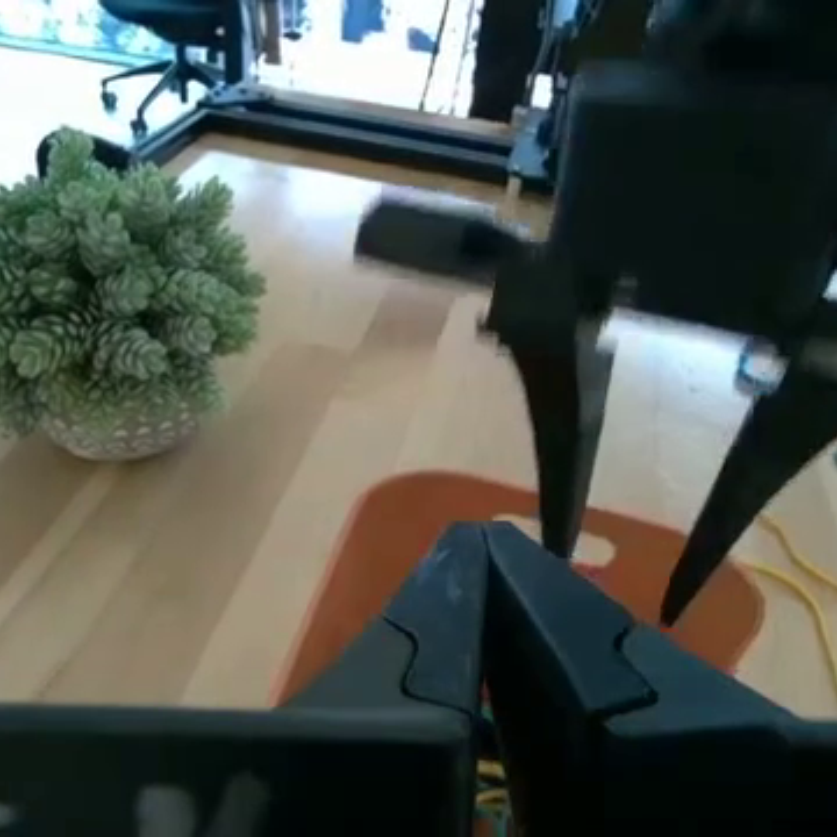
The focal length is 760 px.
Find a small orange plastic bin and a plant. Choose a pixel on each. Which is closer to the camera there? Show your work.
Small orange plastic bin: at (410, 508), depth ≈ 27.6 cm
Plant: at (94, 282), depth ≈ 30.7 cm
Depths: 27.6 < 30.7
Closer: small orange plastic bin
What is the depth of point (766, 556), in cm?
37.4
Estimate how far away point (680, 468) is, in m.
0.420
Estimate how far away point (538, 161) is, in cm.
69.5
